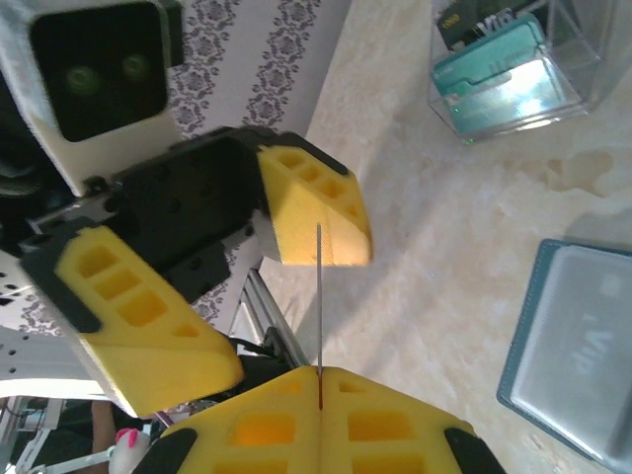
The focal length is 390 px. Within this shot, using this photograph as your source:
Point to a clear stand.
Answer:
[583,59]

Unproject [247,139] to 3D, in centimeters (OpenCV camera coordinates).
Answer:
(-3.0, -4.5, 17.1)

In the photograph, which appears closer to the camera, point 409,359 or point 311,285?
point 409,359

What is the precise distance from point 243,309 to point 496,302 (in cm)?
57.5

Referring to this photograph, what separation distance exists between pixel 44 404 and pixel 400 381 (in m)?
0.872

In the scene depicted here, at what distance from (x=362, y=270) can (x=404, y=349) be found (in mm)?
111

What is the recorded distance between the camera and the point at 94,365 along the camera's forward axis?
10.3cm

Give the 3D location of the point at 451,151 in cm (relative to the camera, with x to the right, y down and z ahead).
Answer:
(11.8, -7.8, 33.6)

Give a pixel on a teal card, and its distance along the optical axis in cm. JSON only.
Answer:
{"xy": [494, 74], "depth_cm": 25.9}

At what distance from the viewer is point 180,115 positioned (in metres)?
0.675

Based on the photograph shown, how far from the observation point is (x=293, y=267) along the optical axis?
594mm

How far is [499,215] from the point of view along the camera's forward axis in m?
0.275

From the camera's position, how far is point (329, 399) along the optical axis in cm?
7.3

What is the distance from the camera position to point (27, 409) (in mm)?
827

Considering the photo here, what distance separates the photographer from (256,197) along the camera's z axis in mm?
182

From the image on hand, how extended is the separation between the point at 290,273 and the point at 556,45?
448mm

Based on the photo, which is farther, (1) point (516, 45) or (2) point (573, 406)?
(1) point (516, 45)

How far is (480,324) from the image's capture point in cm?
26.8

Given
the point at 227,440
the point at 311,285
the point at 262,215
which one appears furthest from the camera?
the point at 311,285
